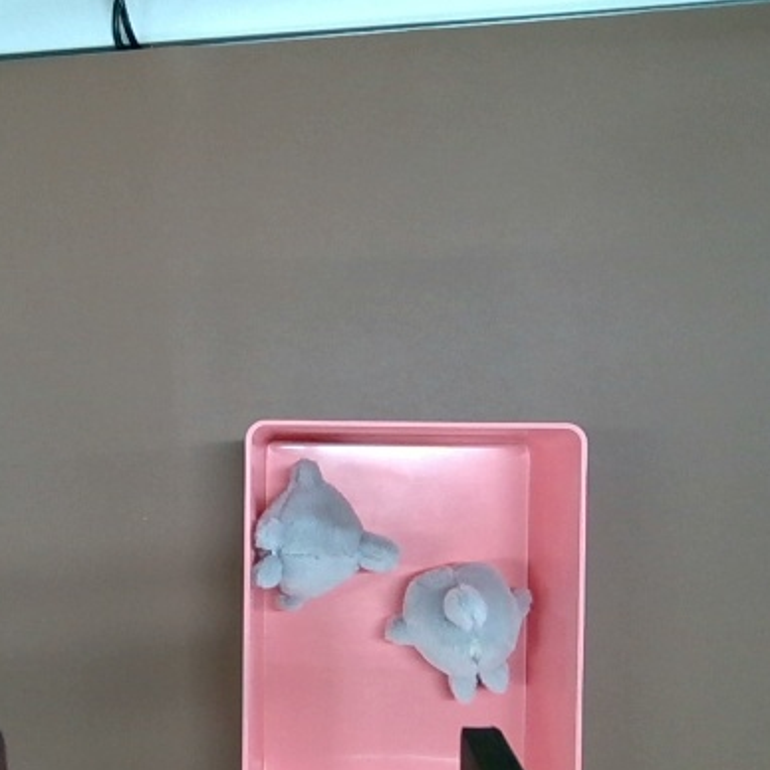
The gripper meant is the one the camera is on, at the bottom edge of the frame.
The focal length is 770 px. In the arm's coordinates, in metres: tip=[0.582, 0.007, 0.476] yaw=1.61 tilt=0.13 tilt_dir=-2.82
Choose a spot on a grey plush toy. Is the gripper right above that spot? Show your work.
Grey plush toy: at (312, 540)
Going straight down, the gripper lands at: (284, 549)
Gap right in the image: about 0.020 m
Gap up in the image: about 0.005 m
Image right, in the arm's axes = (cos(yaw), sin(yaw)) = (cos(1.61), sin(1.61)) = (-0.039, 0.999)
Image up, in the arm's axes = (-sin(yaw), cos(yaw)) = (-0.999, -0.039)
Move = gap right * image right + gap up * image up = 0.020 * (-0.039, 0.999) + 0.005 * (-0.999, -0.039) = (-0.006, 0.020) m
Target = tip + move = (0.582, 0.007) + (-0.006, 0.020) = (0.576, 0.027) m
Distance to move = sqrt((-0.006)^2 + 0.020^2) = 0.021 m
Lined up (within 0.02 m)? 0.021 >= 0.02, so no
